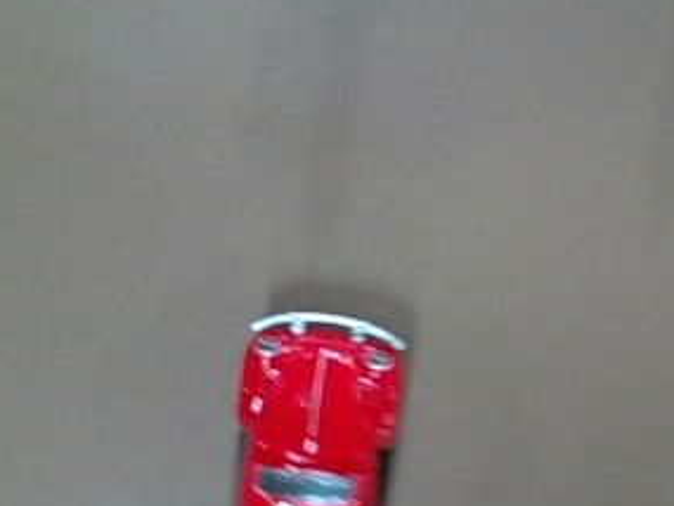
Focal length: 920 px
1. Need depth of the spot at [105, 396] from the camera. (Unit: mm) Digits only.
274
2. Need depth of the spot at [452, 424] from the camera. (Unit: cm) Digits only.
27.0
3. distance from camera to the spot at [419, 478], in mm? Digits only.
272
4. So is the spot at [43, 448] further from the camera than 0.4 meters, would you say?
No
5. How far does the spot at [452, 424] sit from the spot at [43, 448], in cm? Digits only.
12.2
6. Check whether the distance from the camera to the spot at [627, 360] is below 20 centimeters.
No
